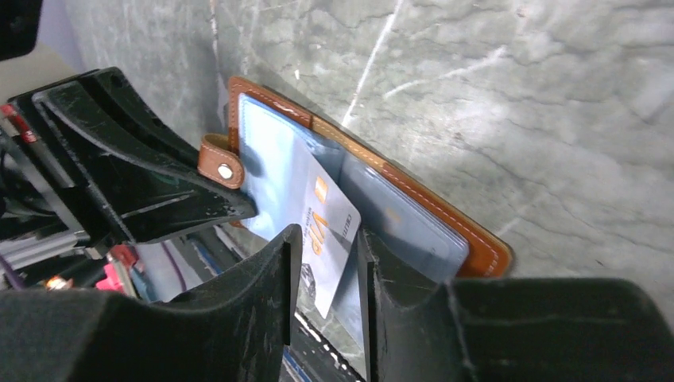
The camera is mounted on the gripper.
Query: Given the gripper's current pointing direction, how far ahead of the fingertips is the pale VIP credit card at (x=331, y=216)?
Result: ~0.009 m
